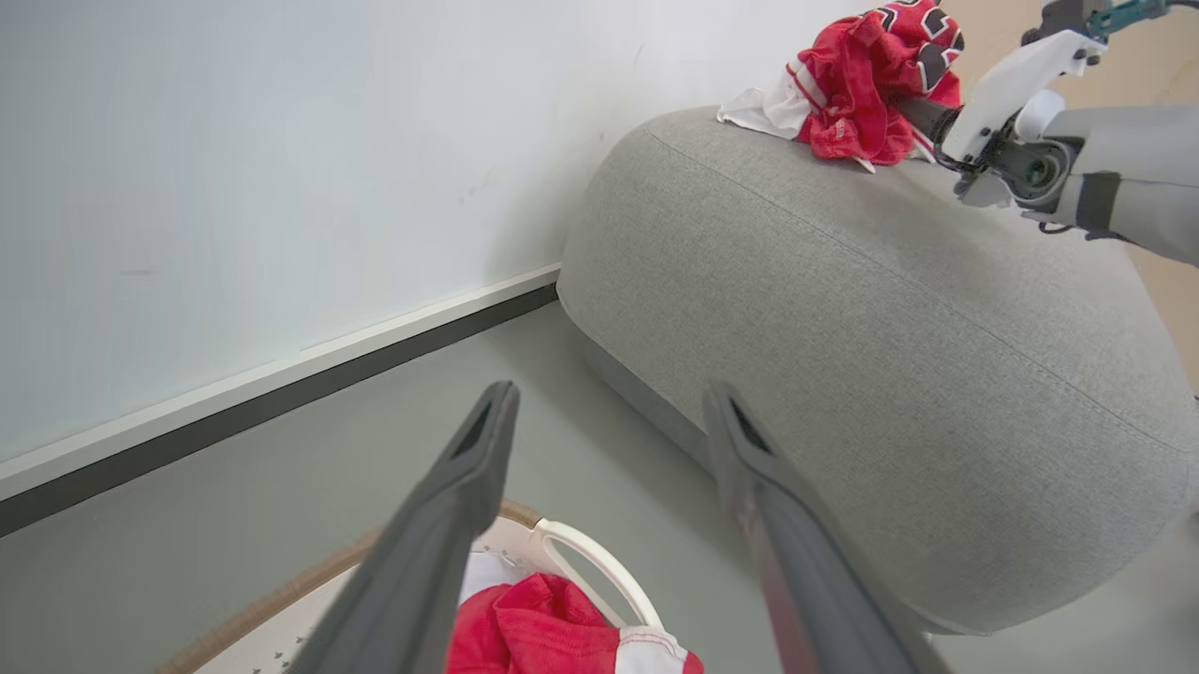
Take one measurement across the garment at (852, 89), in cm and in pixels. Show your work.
Physical size: about 13.3 cm
Endpoints: (815, 41), (903, 157)
Size in the image = sqrt((903 - 815)^2 + (157 - 41)^2) = 146 px
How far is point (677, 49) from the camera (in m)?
0.594
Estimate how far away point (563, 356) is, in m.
0.654
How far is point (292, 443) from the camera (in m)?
0.460
